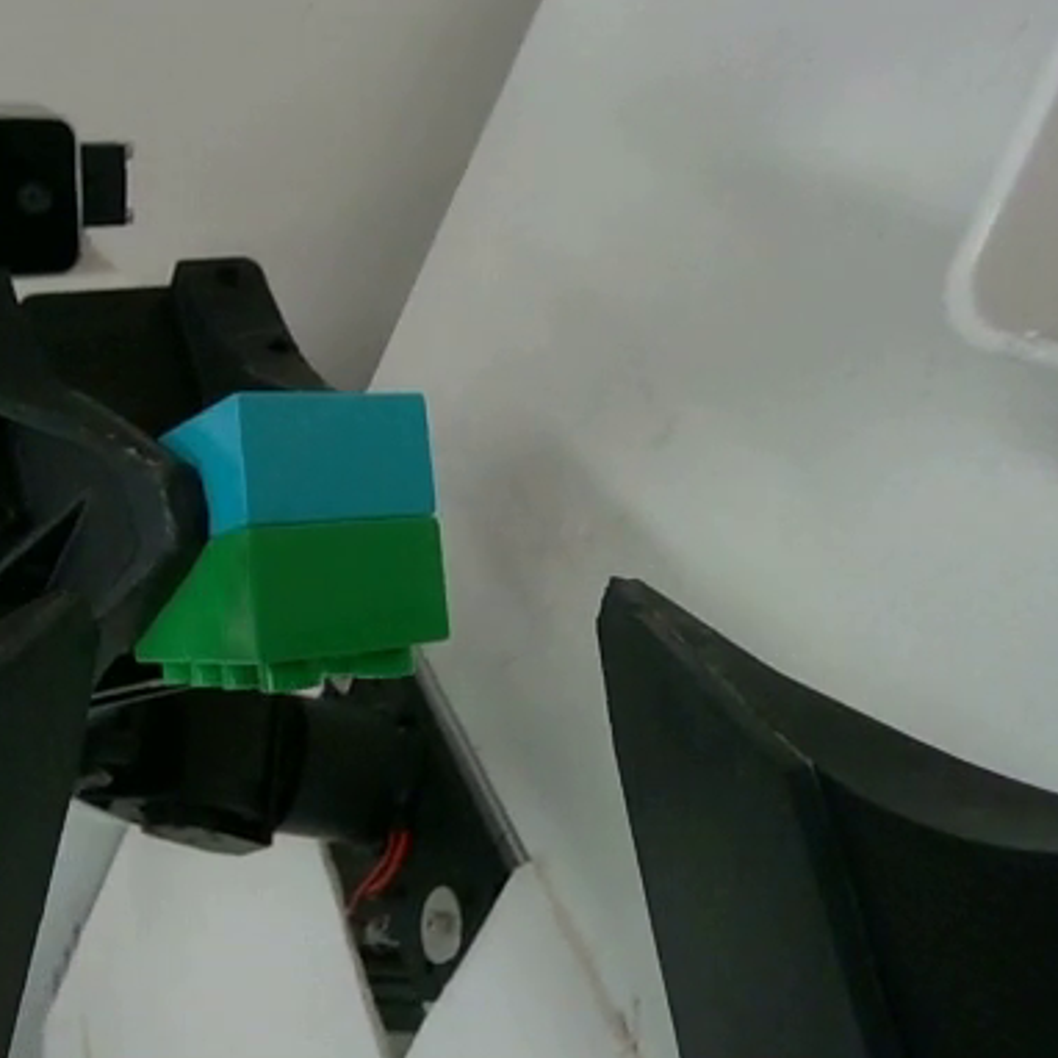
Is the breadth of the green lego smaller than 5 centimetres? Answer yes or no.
yes

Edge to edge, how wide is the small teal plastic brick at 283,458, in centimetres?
1.8

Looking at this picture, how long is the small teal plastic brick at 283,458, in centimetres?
3.5

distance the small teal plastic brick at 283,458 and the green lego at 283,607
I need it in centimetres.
2.1

